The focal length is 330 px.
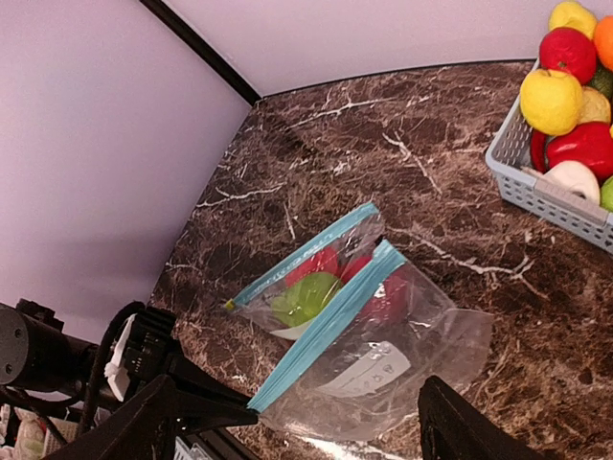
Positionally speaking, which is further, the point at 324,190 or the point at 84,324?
the point at 84,324

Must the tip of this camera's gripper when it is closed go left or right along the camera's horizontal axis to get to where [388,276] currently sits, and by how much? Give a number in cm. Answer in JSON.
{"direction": "right", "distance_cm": 5.2}

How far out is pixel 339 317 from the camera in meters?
0.183

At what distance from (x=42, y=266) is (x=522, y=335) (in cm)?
83.7

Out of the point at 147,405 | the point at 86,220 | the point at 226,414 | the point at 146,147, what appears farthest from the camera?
the point at 146,147

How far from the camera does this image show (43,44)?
0.493 m

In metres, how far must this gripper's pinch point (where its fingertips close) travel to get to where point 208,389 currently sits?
0.170

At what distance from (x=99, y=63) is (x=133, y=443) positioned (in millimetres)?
815

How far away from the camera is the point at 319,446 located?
13.31 inches

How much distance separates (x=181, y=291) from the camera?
2.145 ft

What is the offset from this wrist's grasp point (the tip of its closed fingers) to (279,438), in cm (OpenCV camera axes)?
(-2.4, 22.1, 28.0)

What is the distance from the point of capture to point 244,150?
77.1 centimetres

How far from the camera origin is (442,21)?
0.453m

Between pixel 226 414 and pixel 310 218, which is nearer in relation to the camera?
pixel 226 414

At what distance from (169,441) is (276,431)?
36.0 cm

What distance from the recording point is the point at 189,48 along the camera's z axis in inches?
30.07

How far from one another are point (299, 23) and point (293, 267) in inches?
21.70

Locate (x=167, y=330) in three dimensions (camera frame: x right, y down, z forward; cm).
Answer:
(-7.7, 5.9, 17.9)

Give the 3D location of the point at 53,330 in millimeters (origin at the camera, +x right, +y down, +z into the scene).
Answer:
(-189, 77, 197)

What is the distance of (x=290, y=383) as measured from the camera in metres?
0.211

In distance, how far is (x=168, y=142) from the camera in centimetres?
76.3

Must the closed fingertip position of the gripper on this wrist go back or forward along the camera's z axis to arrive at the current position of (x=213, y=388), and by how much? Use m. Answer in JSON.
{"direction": "forward", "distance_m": 0.138}

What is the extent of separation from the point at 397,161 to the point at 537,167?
21.1 centimetres

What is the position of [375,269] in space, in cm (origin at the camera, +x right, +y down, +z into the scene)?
(4.1, 2.0, 16.8)

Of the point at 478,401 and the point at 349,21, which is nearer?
the point at 478,401

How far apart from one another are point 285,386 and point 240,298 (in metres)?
0.156

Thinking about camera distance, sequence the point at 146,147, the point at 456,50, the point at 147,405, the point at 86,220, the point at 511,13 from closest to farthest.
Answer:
1. the point at 147,405
2. the point at 511,13
3. the point at 456,50
4. the point at 86,220
5. the point at 146,147
